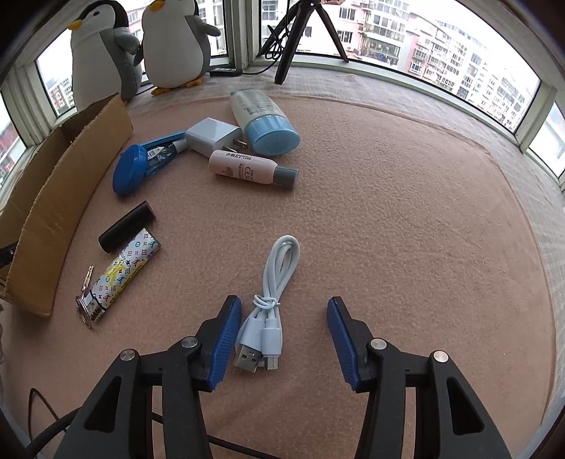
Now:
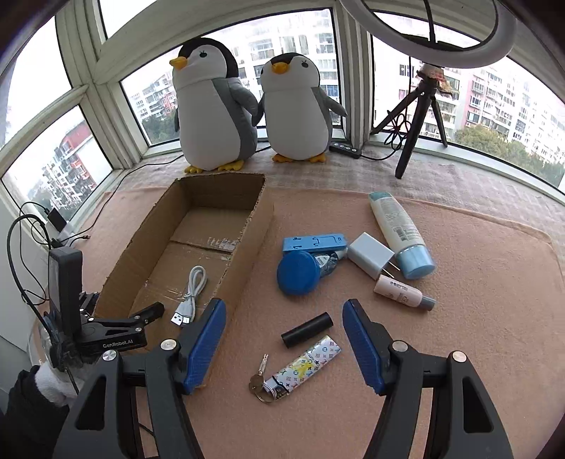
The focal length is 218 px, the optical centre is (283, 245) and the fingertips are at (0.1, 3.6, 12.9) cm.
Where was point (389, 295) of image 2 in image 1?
[228, 171]
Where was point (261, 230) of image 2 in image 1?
[112, 145]
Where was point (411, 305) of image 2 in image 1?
[262, 182]
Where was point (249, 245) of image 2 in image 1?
[91, 157]
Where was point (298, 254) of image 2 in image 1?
[129, 151]
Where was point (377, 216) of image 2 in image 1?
[233, 106]
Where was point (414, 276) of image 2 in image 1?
[269, 149]
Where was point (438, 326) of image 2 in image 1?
[312, 207]
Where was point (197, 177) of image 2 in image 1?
[72, 116]
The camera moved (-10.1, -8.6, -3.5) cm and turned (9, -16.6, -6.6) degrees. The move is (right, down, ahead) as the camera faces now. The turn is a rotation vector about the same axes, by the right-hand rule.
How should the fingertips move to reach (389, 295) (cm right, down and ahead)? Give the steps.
Match in image 1: (228, 171)
Lens distortion: too large to triangulate
Estimated depth ≈ 20.5 cm
Right of the camera ≈ 11.1 cm
Down from the camera ≈ 5.3 cm
Offset = (right, down, depth) − fingertips = (11.1, 5.3, 20.5) − (0.1, 3.6, 12.9) = (11.0, 1.7, 7.6) cm
Between the fingers? no
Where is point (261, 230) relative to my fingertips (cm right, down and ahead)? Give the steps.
Match in image 1: (112, 145)
Lens distortion: too large to triangulate
Estimated depth ≈ 27.0 cm
Right of the camera = (x − centre x) × depth / focal length = (261 − 283) × 27.0 / 218 = -2.7 cm
Down from the camera = (y − centre y) × depth / focal length = (230 − 245) × 27.0 / 218 = -1.9 cm
Offset = (right, down, depth) − fingertips = (-2.7, -1.9, 27.0) − (0.1, 3.6, 12.9) = (-2.8, -5.5, 14.1) cm
Between the fingers? no
